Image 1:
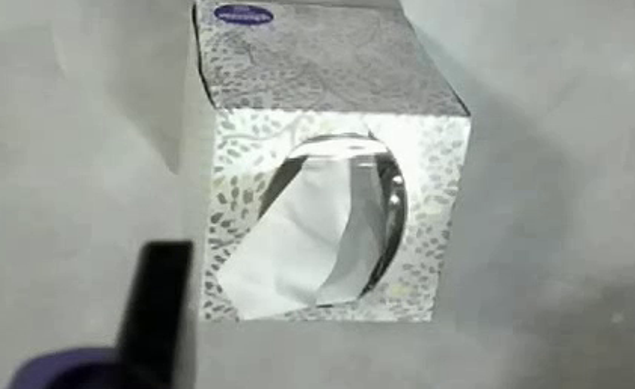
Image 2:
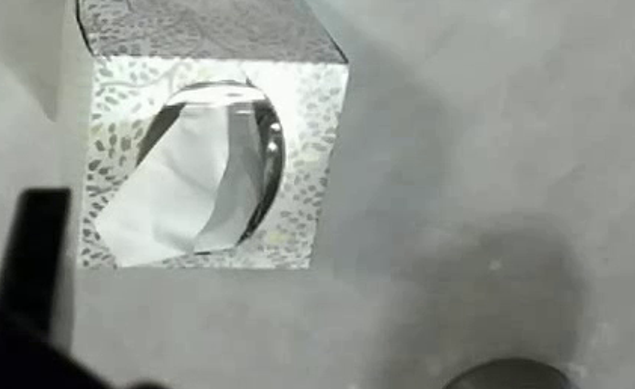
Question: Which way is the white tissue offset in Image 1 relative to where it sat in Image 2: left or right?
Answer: Right

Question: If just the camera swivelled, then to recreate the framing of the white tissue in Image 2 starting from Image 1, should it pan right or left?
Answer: Right

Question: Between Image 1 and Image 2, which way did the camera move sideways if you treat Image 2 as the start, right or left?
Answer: Left

